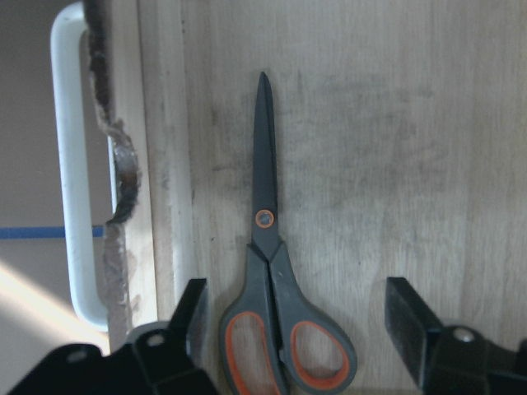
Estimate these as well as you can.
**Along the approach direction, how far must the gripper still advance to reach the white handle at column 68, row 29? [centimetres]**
Something like 4.6 cm.

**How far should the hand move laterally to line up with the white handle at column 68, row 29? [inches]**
4.3 in left, approximately.

